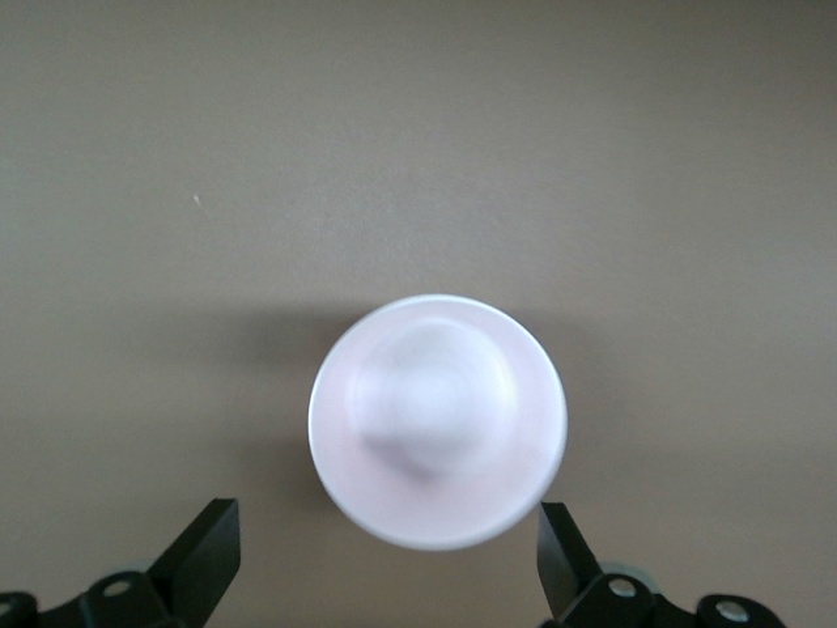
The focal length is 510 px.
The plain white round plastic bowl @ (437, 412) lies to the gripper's right.
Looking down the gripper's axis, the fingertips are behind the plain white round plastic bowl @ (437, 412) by 0.11 meters.
